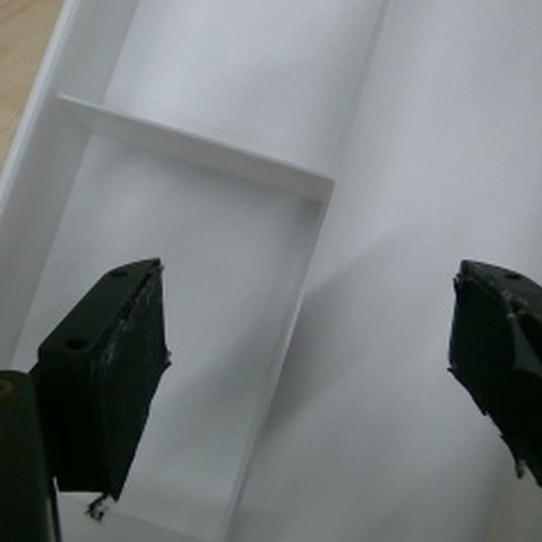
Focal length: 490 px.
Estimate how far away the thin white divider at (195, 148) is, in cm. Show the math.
Actual size ≈ 7.6 cm
Edges: (69, 110), (330, 190)
Apparent size = sqrt((330 - 69)^2 + (190 - 110)^2) = 273 px
Distance from the camera = focal length * actual size / apparent size = 490 * 7.6 / 273 = 13.6 cm
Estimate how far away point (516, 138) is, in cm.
15.6
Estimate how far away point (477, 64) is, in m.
0.157
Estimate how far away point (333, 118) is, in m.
0.155
